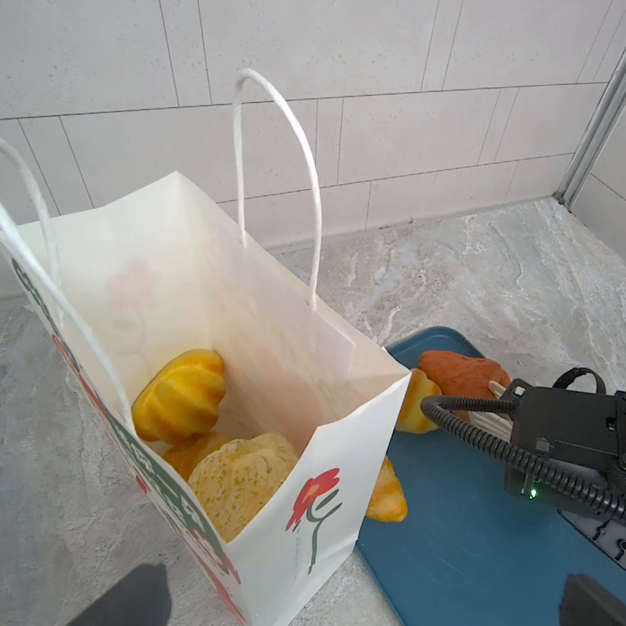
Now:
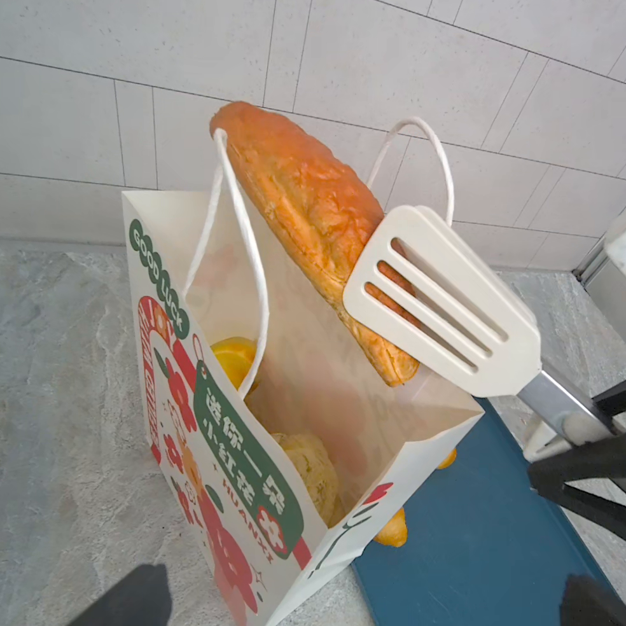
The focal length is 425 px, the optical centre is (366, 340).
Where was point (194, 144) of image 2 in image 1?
[122, 164]
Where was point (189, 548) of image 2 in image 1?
[189, 569]
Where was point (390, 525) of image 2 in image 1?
[381, 502]
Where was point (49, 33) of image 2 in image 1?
out of view
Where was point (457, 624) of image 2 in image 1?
[475, 585]
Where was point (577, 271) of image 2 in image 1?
[558, 194]
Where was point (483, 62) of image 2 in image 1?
out of view
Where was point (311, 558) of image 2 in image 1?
[241, 570]
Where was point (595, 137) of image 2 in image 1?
[543, 46]
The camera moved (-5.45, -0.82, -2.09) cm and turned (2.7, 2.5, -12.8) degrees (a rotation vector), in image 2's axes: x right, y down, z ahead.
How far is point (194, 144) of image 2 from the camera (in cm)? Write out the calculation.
Match in image 1: (122, 164)
Lens distortion: small, but non-square pixels can throw off triangulation
Depth ≈ 53.1 cm
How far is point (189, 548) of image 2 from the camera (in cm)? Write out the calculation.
Match in image 1: (189, 569)
Lens distortion: small, but non-square pixels can throw off triangulation
Depth ≈ 38.2 cm
